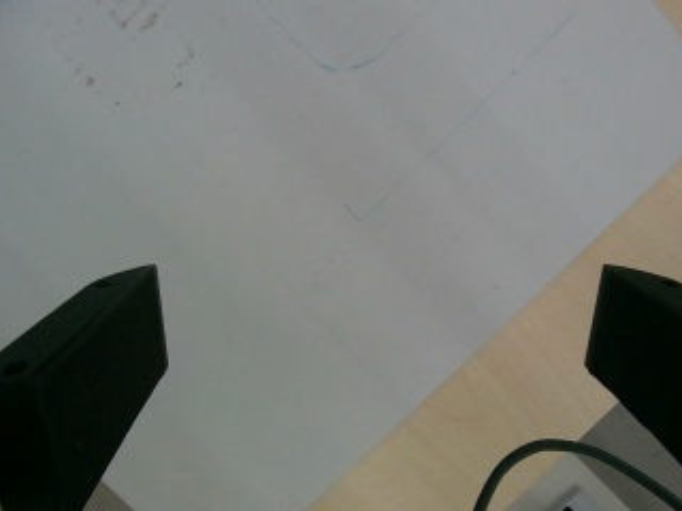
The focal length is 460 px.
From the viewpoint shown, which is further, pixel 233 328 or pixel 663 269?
pixel 663 269

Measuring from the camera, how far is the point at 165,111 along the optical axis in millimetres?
321

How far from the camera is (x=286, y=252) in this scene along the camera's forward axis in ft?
1.089

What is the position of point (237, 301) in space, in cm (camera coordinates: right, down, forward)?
(-7.4, 3.3, 33.1)

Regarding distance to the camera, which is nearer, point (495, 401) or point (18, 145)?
point (18, 145)

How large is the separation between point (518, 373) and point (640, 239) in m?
0.142

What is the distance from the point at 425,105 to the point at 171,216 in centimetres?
19.8

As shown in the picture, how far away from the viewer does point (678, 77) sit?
35.0cm

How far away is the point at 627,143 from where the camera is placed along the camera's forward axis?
34.8cm

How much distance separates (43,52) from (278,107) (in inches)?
6.51

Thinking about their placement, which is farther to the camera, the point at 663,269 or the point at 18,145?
the point at 663,269

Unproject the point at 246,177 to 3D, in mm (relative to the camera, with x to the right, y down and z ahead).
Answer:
(-67, -55, 328)

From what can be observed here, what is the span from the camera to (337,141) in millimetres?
332

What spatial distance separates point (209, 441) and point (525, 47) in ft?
1.207

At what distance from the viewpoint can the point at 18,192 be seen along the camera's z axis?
316 mm

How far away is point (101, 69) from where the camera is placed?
1.038 ft

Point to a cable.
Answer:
(548, 446)

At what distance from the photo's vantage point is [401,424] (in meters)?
0.357
